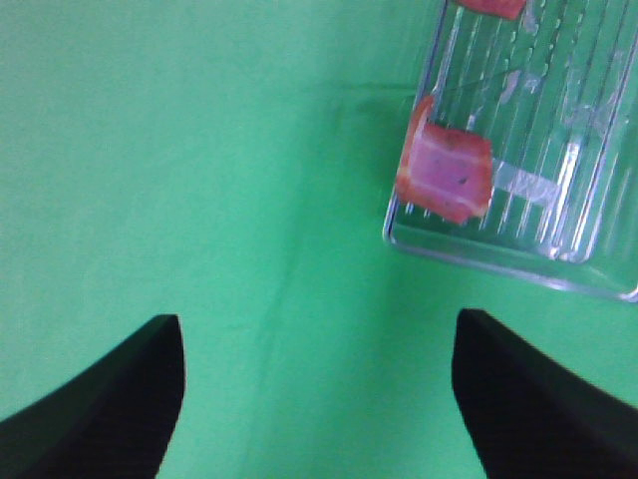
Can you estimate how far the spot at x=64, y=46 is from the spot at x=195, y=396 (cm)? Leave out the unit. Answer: 22.5
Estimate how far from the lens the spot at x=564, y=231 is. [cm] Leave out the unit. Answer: 29.1
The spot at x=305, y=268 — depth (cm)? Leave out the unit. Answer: 30.0
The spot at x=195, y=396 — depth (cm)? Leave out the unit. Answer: 31.3
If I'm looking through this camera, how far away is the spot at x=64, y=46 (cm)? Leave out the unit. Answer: 28.7
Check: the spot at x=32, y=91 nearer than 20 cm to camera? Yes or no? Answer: No
